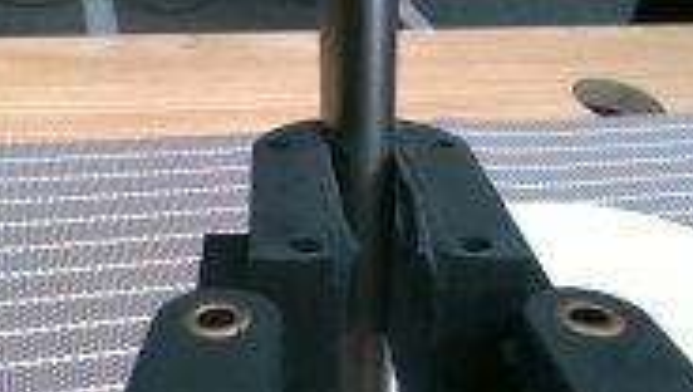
Compute the depth of the spot at (13,43) in camera coordinates.
[A] 37.5 inches [B] 14.8 inches [C] 23.6 inches [D] 59.6 inches
B
Going by depth from the camera, is the spot at (472,307) the nearer one relative to the spot at (50,24)?
[A] Yes [B] No
A
What depth does the camera see the spot at (472,356) at?
[A] 3.2 inches [B] 1.5 inches [C] 0.7 inches
A
What's the camera depth reading for the spot at (367,1)?
[A] 1.0 inches [B] 1.9 inches [C] 6.8 inches [D] 3.6 inches
D
If I'm looking through this camera, how far away is the spot at (532,122)?
[A] 16.2 inches [B] 4.4 inches [C] 30.9 inches [D] 8.5 inches
A
How much distance lies between the spot at (13,43) and the spot at (532,122), point to point?
[A] 5.2 inches [B] 2.6 inches [C] 19.7 inches [D] 10.1 inches
D
